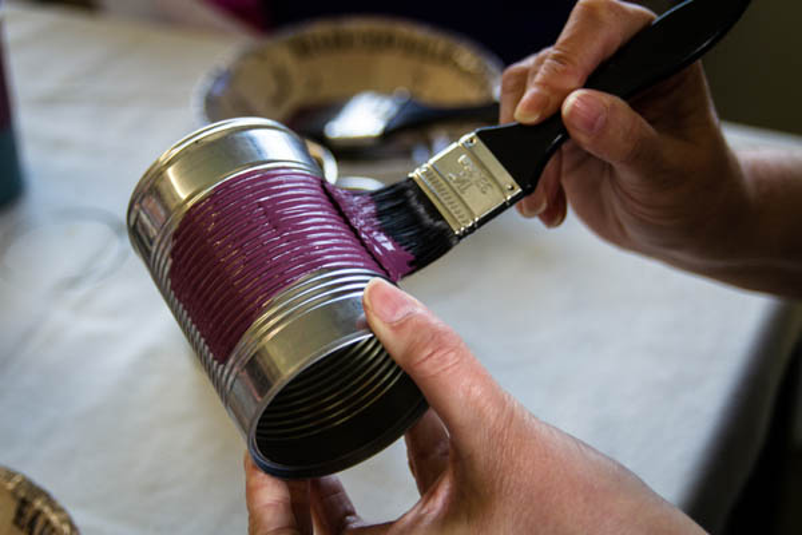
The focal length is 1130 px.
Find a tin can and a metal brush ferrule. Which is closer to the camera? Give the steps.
Tin can: at (270, 297), depth ≈ 32.6 cm
Metal brush ferrule: at (467, 183), depth ≈ 38.0 cm
Comparison: 32.6 < 38.0
Closer: tin can
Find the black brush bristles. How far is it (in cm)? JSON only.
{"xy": [413, 222], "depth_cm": 37.9}
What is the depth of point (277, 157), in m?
0.353
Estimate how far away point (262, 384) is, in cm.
32.2
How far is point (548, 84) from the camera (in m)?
0.410
